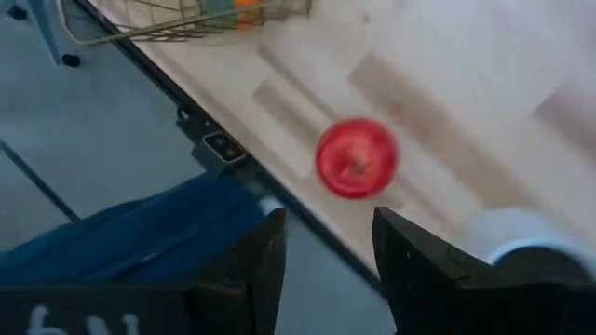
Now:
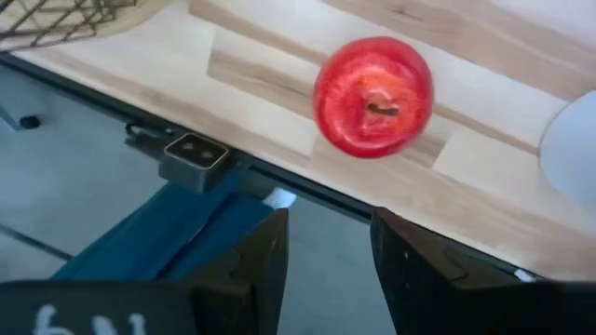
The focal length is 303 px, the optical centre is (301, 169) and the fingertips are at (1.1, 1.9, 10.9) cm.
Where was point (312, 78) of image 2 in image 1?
[322, 129]
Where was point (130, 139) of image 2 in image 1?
[179, 120]
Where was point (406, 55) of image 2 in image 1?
[384, 139]
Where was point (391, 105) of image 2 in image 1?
[364, 166]
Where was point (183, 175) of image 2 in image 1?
[209, 160]
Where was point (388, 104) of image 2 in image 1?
[363, 165]
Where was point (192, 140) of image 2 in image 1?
[223, 138]
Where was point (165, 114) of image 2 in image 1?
[209, 111]
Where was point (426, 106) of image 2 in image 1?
[388, 175]
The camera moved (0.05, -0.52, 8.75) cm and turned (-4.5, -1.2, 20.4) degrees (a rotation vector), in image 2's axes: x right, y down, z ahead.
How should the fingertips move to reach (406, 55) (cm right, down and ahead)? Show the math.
In image 1: (384, 139)
Lens distortion: small
Without the rotation = (384, 139) rotated by (4.5, 1.2, -20.4) degrees = (372, 86)
Disparity in x = 372 − 406 = -34 px
Pixels from centre = 372 − 301 = 71 px
Depth = (focal length × move right − pixels from centre × move ahead) / disparity = (303 × 0.05 − 71 × 8.75) / (-34) = (15.15 − 621.25) / (-34) = -606.1 / (-34) = 17.8 cm
Right of the camera = (x − centre x) × depth / focal length = (406 − 301) × 17.8 / 303 = 6.2 cm
Down from the camera = (y − centre y) × depth / focal length = (55 − 169) × 17.8 / 303 = -6.7 cm
Offset = (right, down, depth) − fingertips = (6.2, -6.7, 17.8) − (1.1, 1.9, 10.9) = (5.1, -8.6, 6.9) cm
Between the fingers? no
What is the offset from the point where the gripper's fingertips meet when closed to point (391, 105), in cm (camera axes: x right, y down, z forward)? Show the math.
In image 1: (364, 166)
Lens distortion: small
Without the rotation = (364, 166) rotated by (4.5, 1.2, -20.4) degrees = (362, 119)
Disparity in x = 362 − 391 = -29 px
Pixels from centre = 362 − 301 = 61 px
Depth = (focal length × move right − pixels from centre × move ahead) / disparity = (303 × 0.05 − 61 × 8.75) / (-29) = (15.15 − 533.75) / (-29) = -518.6 / (-29) = 17.9 cm
Right of the camera = (x − centre x) × depth / focal length = (391 − 301) × 17.9 / 303 = 5.3 cm
Down from the camera = (y − centre y) × depth / focal length = (105 − 169) × 17.9 / 303 = -3.8 cm
Offset = (right, down, depth) − fingertips = (5.3, -3.8, 17.9) − (1.1, 1.9, 10.9) = (4.2, -5.7, 7.0) cm
Between the fingers? no
